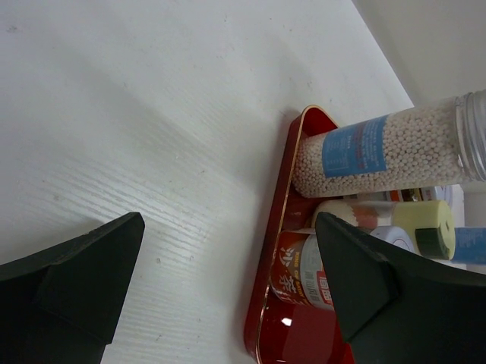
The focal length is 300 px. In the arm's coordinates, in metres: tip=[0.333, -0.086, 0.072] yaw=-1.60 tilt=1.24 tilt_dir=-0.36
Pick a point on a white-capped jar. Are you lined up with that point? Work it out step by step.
White-capped jar: pixel (427, 145)
Spot straight below the gripper: (169, 226)
Error right in the image: about 0.112 m
Error up in the image: about 0.049 m
Image right, in the arm's axes = (cos(yaw), sin(yaw)) = (cos(-1.60), sin(-1.60)) = (-0.029, -1.000)
Image up, in the arm's axes = (-sin(yaw), cos(yaw)) = (1.000, -0.029)
Move = error right * image right + error up * image up = 0.112 * (-0.029, -1.000) + 0.049 * (1.000, -0.029) = (0.046, -0.113) m
New position = tip + move = (0.333, -0.086) + (0.046, -0.113) = (0.379, -0.199) m
Distance to move = sqrt(0.046^2 + (-0.113)^2) = 0.122 m
Lined up (within 0.02 m)? 0.122 >= 0.02, so no
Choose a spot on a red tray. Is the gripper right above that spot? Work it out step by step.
Red tray: pixel (284, 333)
Spot straight below the gripper: (169, 226)
Error right in the image: about 0.113 m
Error up in the image: about -0.084 m
Image right, in the arm's axes = (cos(yaw), sin(yaw)) = (cos(-1.60), sin(-1.60)) = (-0.029, -1.000)
Image up, in the arm's axes = (-sin(yaw), cos(yaw)) = (1.000, -0.029)
Move = error right * image right + error up * image up = 0.113 * (-0.029, -1.000) + (-0.084) * (1.000, -0.029) = (-0.087, -0.111) m
New position = tip + move = (0.333, -0.086) + (-0.087, -0.111) = (0.246, -0.197) m
Distance to move = sqrt((-0.087)^2 + (-0.111)^2) = 0.141 m
Lined up (within 0.02 m)? 0.141 >= 0.02, so no
